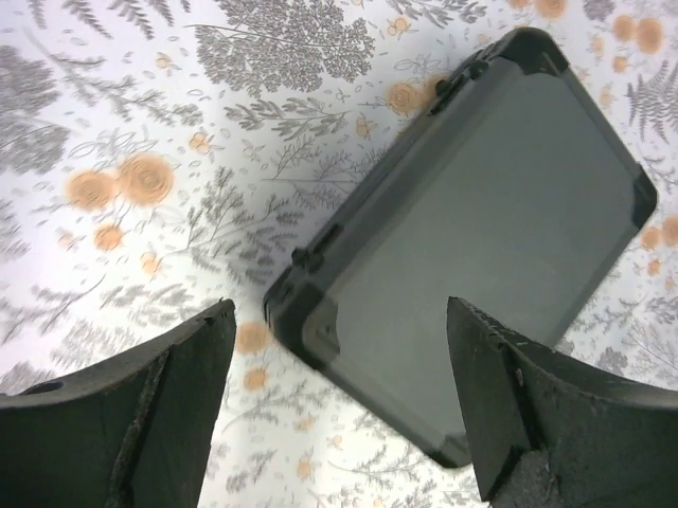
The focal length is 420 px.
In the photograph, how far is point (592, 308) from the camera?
496 mm

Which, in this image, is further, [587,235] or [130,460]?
[587,235]

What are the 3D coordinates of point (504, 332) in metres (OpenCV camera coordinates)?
(0.041, 0.020, 0.107)

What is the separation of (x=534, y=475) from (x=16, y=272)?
1.210ft

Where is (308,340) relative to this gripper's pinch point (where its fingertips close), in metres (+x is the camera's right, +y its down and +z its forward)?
(-0.023, 0.039, 0.136)

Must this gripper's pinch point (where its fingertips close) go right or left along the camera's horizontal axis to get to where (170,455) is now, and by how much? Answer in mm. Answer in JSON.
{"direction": "left", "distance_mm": 37}

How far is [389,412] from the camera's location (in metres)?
0.310

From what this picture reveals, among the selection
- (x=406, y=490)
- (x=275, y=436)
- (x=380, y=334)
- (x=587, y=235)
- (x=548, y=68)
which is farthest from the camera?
(x=406, y=490)

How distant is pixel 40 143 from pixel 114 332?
0.510ft

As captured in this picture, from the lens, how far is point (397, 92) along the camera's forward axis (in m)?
0.391

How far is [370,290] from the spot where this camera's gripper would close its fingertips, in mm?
146

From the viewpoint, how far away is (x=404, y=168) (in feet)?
0.962

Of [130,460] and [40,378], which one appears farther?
[40,378]

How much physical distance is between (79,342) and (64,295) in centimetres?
3.9

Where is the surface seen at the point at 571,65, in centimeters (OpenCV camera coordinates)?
(24.8, -20.8, 45.0)

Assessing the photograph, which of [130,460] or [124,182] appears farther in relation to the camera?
[124,182]

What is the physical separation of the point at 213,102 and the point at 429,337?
0.845ft

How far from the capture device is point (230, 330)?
0.143m

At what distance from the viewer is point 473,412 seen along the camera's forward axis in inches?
4.87

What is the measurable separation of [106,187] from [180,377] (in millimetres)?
283

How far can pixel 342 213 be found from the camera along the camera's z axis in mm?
330

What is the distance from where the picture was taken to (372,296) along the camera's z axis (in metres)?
0.295

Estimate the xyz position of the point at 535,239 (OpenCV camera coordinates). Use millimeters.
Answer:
(154, -13, 335)

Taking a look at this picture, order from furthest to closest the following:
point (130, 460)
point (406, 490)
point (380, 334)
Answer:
1. point (406, 490)
2. point (380, 334)
3. point (130, 460)

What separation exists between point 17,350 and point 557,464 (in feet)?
1.249

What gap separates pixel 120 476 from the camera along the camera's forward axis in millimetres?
73

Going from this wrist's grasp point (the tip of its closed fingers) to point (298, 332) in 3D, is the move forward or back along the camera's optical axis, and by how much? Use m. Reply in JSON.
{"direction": "forward", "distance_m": 0.136}
